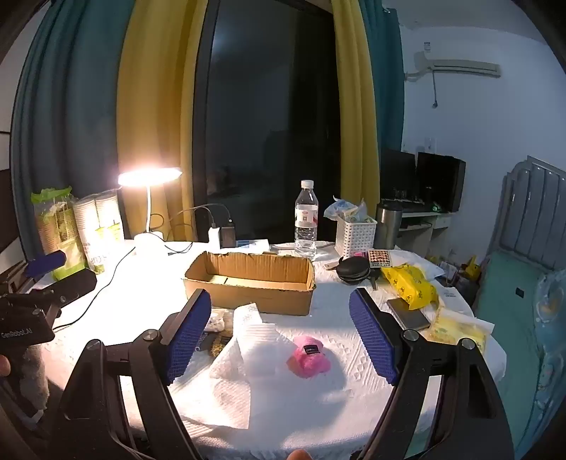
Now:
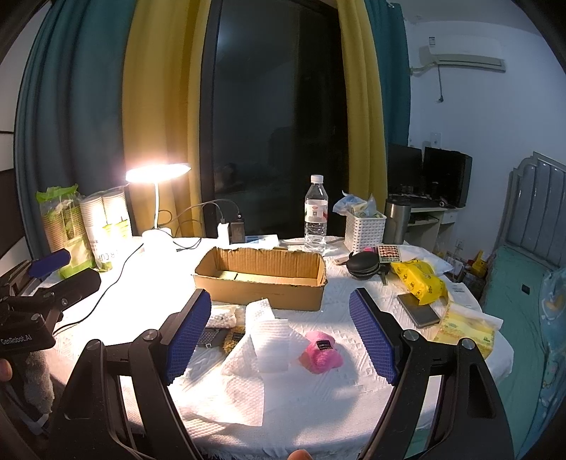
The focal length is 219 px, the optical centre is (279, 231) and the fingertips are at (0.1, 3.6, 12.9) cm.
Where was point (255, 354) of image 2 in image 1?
[242, 357]
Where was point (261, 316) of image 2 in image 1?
[249, 320]
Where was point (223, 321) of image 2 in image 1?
[211, 325]
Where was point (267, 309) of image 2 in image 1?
[255, 313]
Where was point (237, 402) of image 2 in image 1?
[224, 404]
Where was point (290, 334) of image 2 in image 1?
[277, 338]
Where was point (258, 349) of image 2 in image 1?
[245, 353]
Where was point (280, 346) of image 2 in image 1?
[267, 350]
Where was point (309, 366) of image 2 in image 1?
[297, 370]
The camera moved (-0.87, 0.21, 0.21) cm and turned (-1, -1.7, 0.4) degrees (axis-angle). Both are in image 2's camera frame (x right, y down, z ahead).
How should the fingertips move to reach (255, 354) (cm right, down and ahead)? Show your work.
Match in image 1: (242, 357)
Lens distortion: too large to triangulate
Depth by eye ~ 24.1 cm
Right of the camera ~ -3.0 cm
Down from the camera ~ 15.3 cm
Offset = (right, down, depth) - fingertips = (-3.0, 15.3, 24.1) - (0.1, 3.6, 12.9) = (-3.1, 11.7, 11.2) cm
Is that point where the fingertips would close? no
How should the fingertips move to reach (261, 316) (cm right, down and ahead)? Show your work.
Match in image 1: (249, 320)
Lens distortion: small
Without the rotation = (249, 320) rotated by (1, 1.7, -0.4) degrees = (256, 315)
Shift in x = 256 - 261 = -5 px, too small to triangulate
Depth by eye ~ 31.6 cm
Right of the camera ~ -2.8 cm
Down from the camera ~ 13.1 cm
Offset = (right, down, depth) - fingertips = (-2.8, 13.1, 31.6) - (0.1, 3.6, 12.9) = (-2.9, 9.5, 18.7) cm
Is that point where the fingertips would close? no
